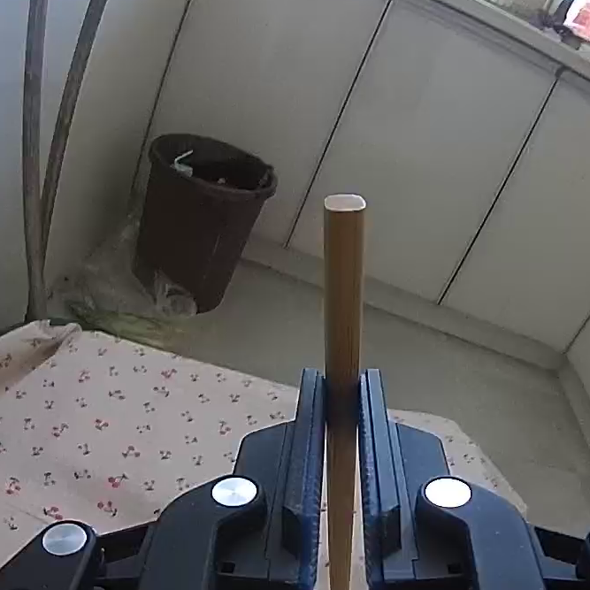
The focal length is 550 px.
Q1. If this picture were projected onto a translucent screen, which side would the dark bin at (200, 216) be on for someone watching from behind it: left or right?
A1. right

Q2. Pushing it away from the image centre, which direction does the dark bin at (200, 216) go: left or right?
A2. left

